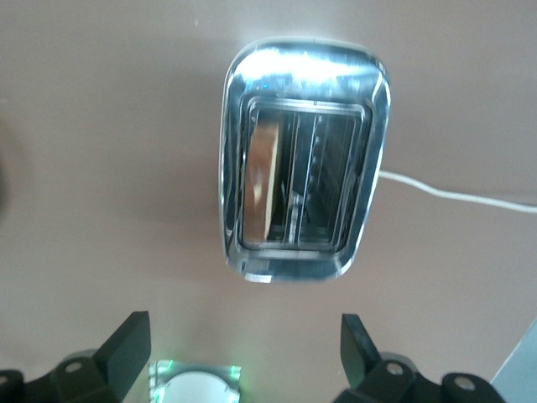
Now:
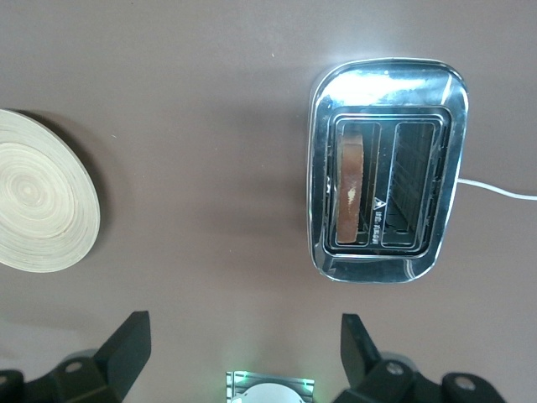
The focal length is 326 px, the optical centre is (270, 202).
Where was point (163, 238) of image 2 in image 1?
[72, 222]
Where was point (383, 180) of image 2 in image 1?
[301, 173]
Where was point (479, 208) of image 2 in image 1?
[405, 202]
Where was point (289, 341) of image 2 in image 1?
[214, 330]
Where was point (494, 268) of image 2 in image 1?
[415, 260]
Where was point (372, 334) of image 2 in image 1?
[298, 323]
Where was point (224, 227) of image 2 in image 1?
[143, 212]
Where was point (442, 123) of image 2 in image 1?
[363, 118]
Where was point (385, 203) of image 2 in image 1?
[303, 198]
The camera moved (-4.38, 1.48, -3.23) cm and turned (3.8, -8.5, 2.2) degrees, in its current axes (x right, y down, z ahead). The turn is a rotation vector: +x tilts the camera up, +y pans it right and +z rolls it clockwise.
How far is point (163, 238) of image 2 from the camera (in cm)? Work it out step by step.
In image 1: (72, 222)
Lens distortion: small
Corrected for the turn = (72, 222) rotated by (-3.8, 8.5, -2.2) degrees = (133, 248)
Shift in x = 133 - 163 = -30 px
Pixels from centre = 133 - 270 = -137 px
Depth = (focal length · move right - pixels from centre · move ahead) / shift = (326 · (-4.38) - (-137) · (-3.23)) / (-30) = (-1427.88 - 442.51) / (-30) = -1870.39 / (-30) = 62.3 cm
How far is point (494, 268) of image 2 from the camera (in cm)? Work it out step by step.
In image 1: (415, 260)
Lens distortion: small
Corrected for the turn = (415, 260) rotated by (-3.8, 8.5, -2.2) degrees = (483, 281)
Shift in y = 281 - 268 = 13 px
Pixels from centre = 281 - 202 = 79 px
Depth = (focal length · move down - pixels from centre · move ahead) / shift = (326 · 1.48 - 79 · (-3.23)) / 13 = (482.48 - (-255.17)) / 13 = 737.65 / 13 = 56.7 cm
